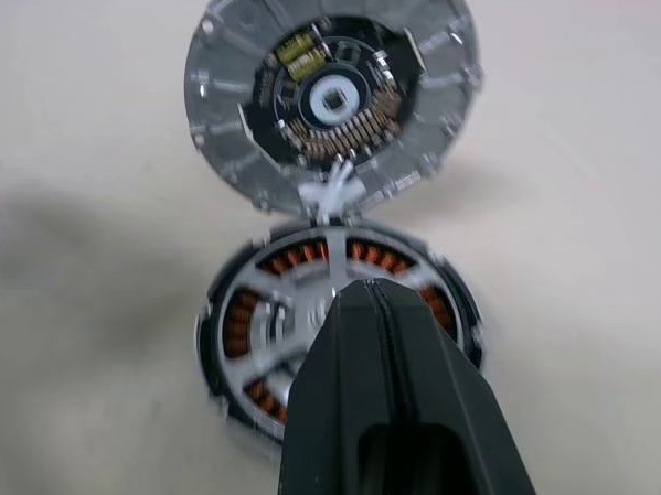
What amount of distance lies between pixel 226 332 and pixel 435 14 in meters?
0.12

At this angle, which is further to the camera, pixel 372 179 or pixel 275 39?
pixel 372 179

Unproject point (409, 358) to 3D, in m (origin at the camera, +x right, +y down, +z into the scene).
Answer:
(0.012, 0.017, 0.066)

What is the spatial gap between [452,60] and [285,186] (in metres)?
0.07

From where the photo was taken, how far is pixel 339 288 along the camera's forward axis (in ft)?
0.51

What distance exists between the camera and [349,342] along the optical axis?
70 mm

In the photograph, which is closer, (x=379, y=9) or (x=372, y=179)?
(x=379, y=9)

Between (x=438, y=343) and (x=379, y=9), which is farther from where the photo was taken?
(x=379, y=9)

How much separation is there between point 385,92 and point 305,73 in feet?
0.09

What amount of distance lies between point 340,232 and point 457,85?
65mm

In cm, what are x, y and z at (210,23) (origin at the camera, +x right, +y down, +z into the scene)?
(-3.2, -6.0, 11.4)

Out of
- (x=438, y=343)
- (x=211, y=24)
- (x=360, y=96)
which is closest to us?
(x=438, y=343)

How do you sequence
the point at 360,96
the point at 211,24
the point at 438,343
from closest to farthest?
the point at 438,343 < the point at 211,24 < the point at 360,96

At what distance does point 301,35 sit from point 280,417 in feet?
0.37

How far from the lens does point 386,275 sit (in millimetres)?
159

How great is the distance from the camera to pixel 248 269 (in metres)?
0.16

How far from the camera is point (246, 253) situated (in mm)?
159

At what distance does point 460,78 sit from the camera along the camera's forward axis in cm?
14.1

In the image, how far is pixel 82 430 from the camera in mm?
142

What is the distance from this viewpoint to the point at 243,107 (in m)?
0.14

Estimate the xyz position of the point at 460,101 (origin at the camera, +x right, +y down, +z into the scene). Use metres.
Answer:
(0.044, -0.049, 0.147)

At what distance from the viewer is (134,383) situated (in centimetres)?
15.4

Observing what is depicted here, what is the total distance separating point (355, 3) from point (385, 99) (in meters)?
0.03
